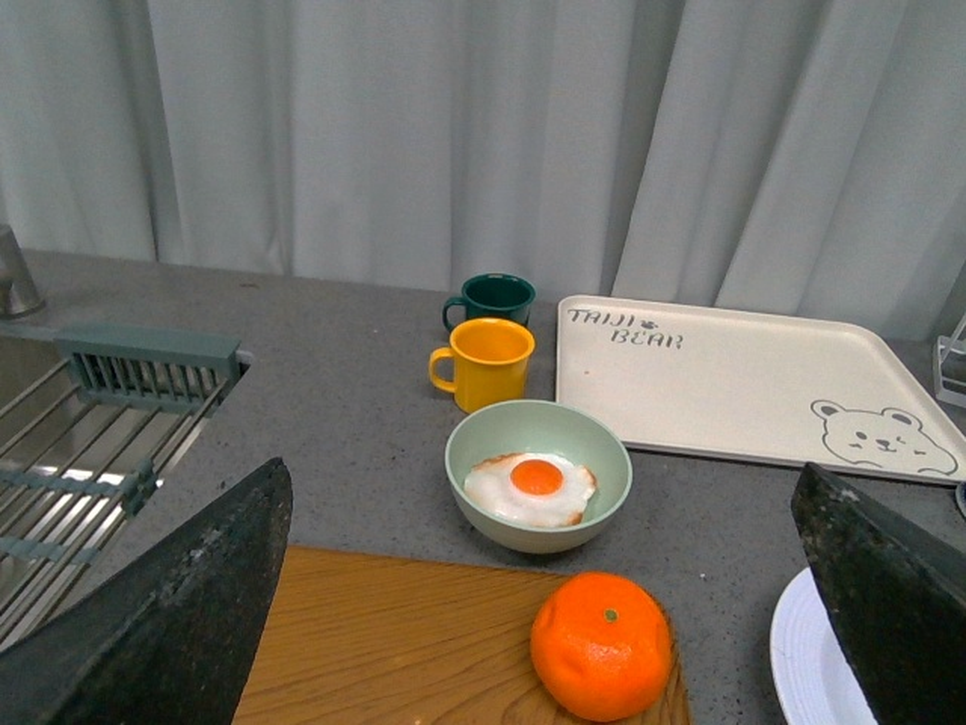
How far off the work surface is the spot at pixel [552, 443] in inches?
1.3 inches
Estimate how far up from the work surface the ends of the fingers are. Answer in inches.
10.9 inches
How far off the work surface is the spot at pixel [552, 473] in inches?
1.1 inches
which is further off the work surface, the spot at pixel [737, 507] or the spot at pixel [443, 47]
The spot at pixel [443, 47]
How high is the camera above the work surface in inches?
13.7 inches
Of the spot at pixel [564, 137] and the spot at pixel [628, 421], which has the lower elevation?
The spot at pixel [628, 421]
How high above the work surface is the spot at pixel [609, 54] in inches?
11.3 inches
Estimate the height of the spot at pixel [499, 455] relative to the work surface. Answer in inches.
1.0 inches
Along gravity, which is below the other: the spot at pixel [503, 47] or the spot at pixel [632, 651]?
The spot at pixel [632, 651]
